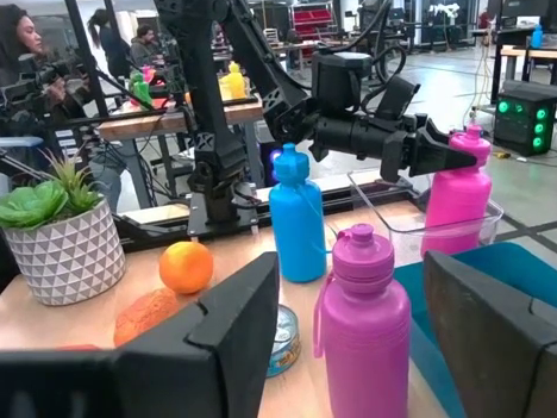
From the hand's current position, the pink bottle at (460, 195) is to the right.
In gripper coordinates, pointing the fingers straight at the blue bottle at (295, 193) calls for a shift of 4.3 cm left and 11.3 cm down.
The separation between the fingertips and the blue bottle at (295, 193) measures 39.9 cm.
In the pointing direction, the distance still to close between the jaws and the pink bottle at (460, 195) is 35.8 cm.
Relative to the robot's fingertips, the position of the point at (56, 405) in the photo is lower.
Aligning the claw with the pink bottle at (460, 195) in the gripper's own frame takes 16.4 cm right and 10.8 cm down.
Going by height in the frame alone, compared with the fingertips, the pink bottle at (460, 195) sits higher.
